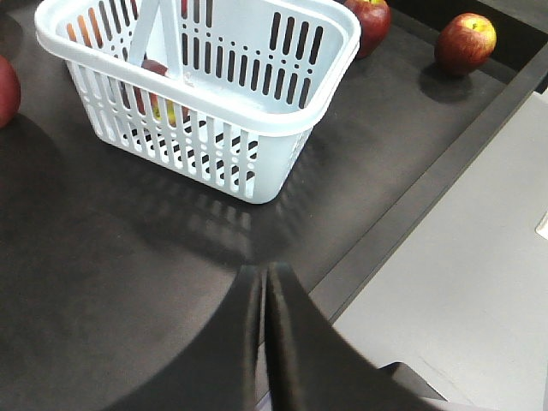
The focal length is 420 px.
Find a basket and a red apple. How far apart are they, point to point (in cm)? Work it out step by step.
Basket: at (258, 68), depth ≈ 55.3 cm
Red apple: at (465, 44), depth ≈ 57.9 cm
Gap in the image plane ≈ 28.3 cm
Depth gap = 57.9 - 55.3 = 2.6 cm
Distance = √(gap in the image plane² + depth gap²) = √(28.3² + 2.6²) = 28.4 cm
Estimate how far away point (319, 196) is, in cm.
47.6
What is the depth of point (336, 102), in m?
0.576
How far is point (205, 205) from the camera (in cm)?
45.3
